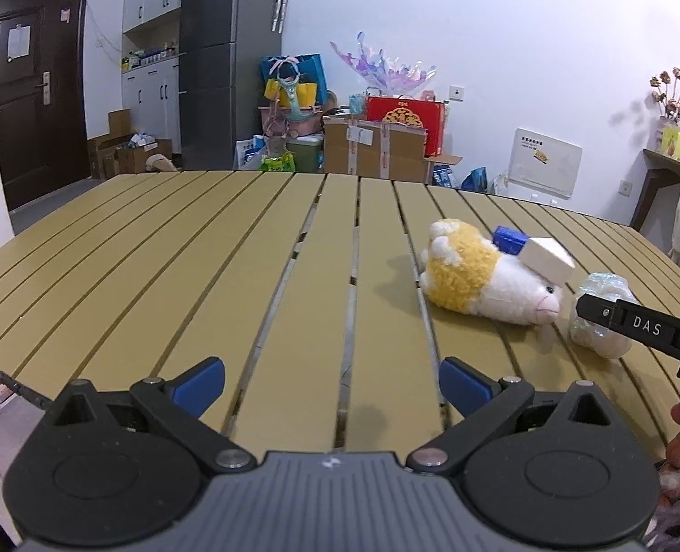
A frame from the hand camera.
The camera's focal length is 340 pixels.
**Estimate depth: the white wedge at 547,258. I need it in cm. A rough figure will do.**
22 cm from the camera.

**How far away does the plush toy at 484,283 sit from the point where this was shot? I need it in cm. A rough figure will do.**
23 cm or so.

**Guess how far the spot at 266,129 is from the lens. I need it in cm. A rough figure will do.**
Roughly 197 cm.

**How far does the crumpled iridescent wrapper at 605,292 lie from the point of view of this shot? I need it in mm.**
Its depth is about 205 mm.

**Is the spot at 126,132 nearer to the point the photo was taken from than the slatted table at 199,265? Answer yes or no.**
no

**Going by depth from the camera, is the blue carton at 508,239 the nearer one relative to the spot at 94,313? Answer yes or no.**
no

